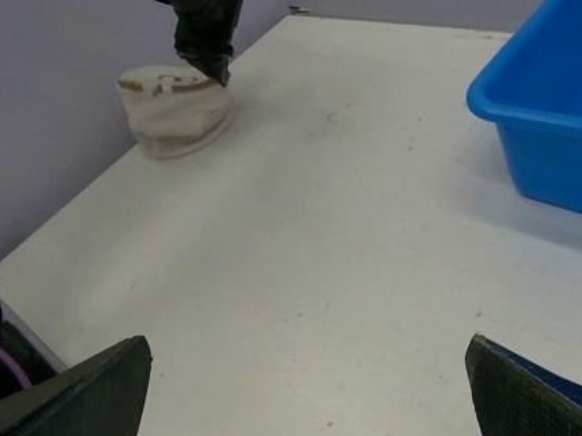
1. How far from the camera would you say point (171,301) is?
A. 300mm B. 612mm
B
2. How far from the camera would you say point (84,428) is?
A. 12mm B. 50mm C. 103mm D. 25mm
C
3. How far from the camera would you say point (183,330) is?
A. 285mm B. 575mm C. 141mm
B
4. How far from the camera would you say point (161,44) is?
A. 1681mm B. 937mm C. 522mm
B
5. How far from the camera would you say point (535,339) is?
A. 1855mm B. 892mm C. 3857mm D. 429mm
D
